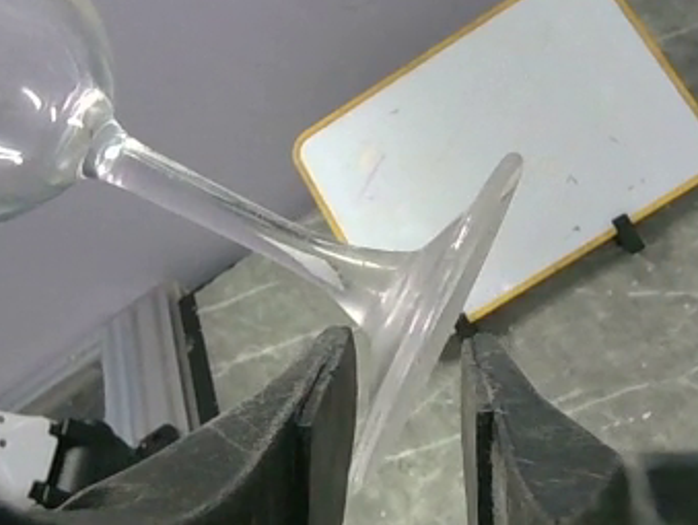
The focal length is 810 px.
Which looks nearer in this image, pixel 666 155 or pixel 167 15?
pixel 666 155

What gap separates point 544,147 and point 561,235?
73 mm

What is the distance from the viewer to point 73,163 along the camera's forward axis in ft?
0.582

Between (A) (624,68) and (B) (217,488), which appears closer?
(B) (217,488)

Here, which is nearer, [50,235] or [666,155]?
[666,155]

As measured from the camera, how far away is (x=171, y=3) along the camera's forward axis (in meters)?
0.728

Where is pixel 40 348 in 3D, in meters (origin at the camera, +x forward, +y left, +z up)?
(0.940, 0.339, -0.095)

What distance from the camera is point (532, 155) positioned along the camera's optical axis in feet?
2.082

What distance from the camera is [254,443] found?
0.093m

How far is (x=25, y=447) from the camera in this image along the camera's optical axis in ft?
1.987

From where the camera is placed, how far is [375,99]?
67.9cm

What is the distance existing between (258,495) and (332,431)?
0.046 m

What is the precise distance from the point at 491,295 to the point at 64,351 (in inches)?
21.20

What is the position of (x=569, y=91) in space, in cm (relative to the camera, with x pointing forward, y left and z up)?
(63.1, -17.6, 13.7)

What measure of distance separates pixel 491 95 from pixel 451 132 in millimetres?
44

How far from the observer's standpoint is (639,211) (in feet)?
1.985

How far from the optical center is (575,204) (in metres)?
0.621

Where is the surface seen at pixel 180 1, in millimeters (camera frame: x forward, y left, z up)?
(729, 147, 231)

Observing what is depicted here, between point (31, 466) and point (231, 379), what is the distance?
22.0cm

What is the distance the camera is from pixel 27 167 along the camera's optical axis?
0.579 ft

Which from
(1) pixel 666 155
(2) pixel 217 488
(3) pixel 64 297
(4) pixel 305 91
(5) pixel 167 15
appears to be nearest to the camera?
(2) pixel 217 488

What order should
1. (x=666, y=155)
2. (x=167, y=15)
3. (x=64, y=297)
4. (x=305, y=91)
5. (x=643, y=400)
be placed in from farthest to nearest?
(x=64, y=297), (x=305, y=91), (x=167, y=15), (x=666, y=155), (x=643, y=400)

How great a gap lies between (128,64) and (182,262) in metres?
0.242
